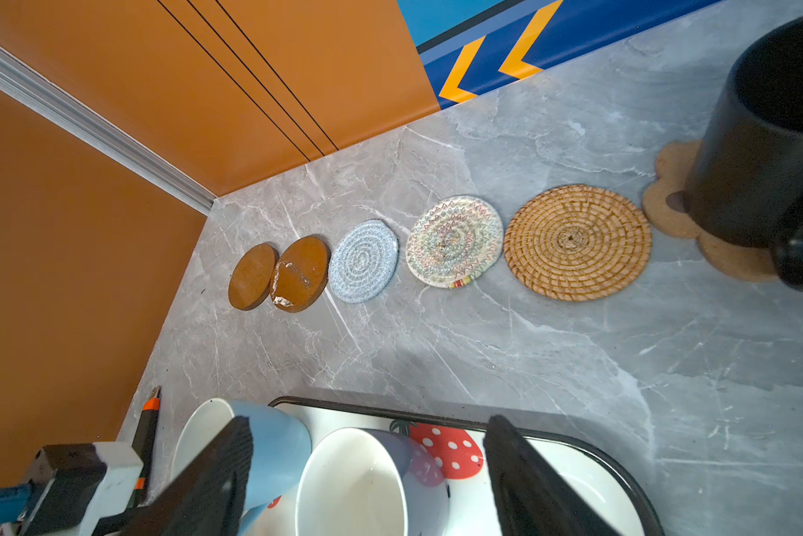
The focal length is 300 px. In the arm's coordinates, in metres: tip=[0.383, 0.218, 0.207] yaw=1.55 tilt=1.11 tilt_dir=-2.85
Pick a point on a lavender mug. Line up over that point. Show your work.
Lavender mug: at (348, 483)
Going straight down, the gripper lands at: (500, 445)
Gap right in the image ≈ -0.116 m
Gap up in the image ≈ -0.022 m
Image right, in the arm's axes = (cos(yaw), sin(yaw)) = (cos(1.55), sin(1.55)) = (0.021, 1.000)
Image up, in the arm's axes = (-sin(yaw), cos(yaw)) = (-1.000, 0.021)
Move = gap right × image right + gap up × image up = -0.116 × (0.021, 1.000) + (-0.022) × (-1.000, 0.021) = (0.020, -0.116) m
Goal = tip + move = (0.383, 0.218) + (0.020, -0.116) = (0.403, 0.102) m
Length of the move = √(0.020² + (-0.116)²) = 0.118 m
Lined up already (within 0.02 m)? 0.118 ≥ 0.02, so no
